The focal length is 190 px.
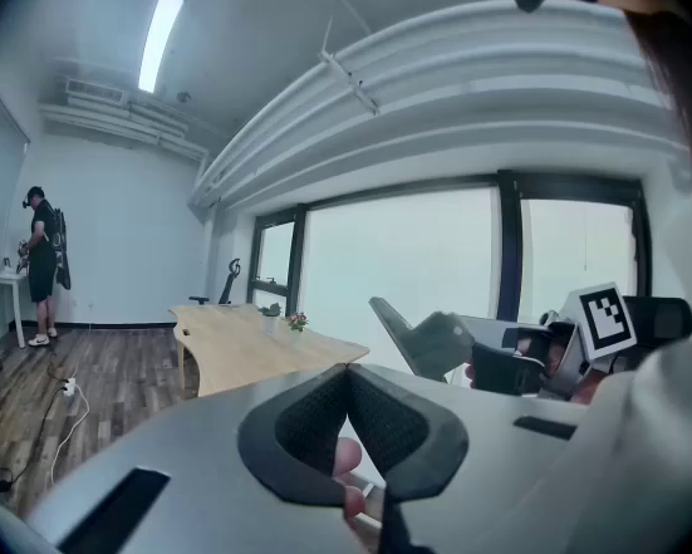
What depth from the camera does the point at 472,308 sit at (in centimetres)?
101.3

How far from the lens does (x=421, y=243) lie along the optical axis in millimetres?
1233

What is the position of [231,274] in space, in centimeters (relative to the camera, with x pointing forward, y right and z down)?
(187.7, -124.7, -2.5)

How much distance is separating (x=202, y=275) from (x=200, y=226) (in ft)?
2.884

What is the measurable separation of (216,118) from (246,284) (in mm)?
2528

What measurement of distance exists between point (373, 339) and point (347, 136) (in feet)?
4.786

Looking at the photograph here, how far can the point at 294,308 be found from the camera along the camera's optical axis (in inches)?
70.82

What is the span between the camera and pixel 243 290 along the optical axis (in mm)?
2264

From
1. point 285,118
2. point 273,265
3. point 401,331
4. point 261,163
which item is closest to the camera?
point 401,331

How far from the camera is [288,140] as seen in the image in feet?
3.543

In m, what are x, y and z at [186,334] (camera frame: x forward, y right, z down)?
(0.793, -0.832, 0.308)

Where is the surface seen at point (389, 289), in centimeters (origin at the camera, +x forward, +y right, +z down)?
(134.7, 31.7, 9.1)

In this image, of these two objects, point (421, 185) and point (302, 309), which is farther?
point (302, 309)

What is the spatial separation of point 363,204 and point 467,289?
1.012 meters

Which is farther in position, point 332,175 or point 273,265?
point 273,265

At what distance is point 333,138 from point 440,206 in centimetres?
86.1

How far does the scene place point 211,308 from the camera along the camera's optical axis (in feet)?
4.474

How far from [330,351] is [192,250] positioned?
2988 mm

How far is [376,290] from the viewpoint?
4.610 feet

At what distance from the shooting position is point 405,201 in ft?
4.288

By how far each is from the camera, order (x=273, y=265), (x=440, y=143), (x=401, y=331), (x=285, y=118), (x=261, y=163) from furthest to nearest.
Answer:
(x=273, y=265) > (x=261, y=163) > (x=285, y=118) > (x=440, y=143) > (x=401, y=331)

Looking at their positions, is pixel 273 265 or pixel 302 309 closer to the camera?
pixel 302 309

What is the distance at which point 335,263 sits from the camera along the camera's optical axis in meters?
1.636
